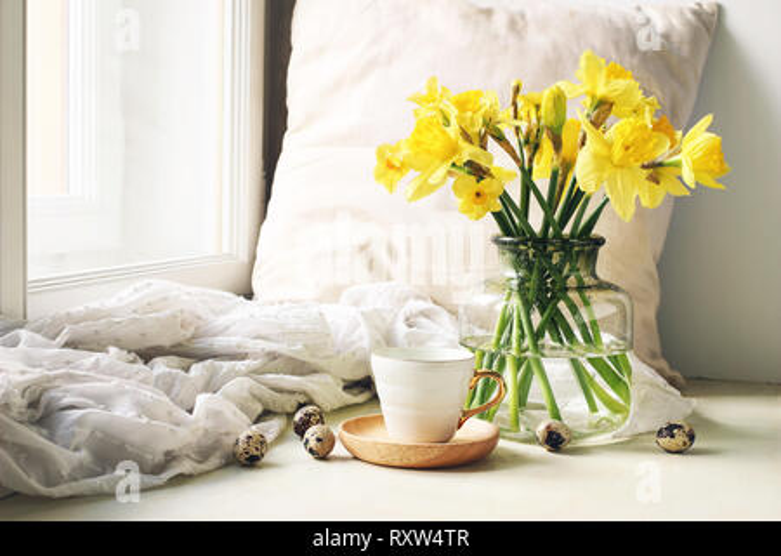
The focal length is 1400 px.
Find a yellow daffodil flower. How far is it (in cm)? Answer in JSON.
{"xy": [620, 162], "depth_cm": 114.5}
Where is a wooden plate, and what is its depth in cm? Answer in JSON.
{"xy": [417, 454], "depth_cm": 114.9}
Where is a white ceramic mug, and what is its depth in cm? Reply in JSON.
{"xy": [427, 391], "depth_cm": 114.4}
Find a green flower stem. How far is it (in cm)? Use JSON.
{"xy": [537, 358], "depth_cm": 122.0}
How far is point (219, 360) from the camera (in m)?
1.35
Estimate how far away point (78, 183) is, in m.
1.54
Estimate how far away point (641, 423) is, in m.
1.29
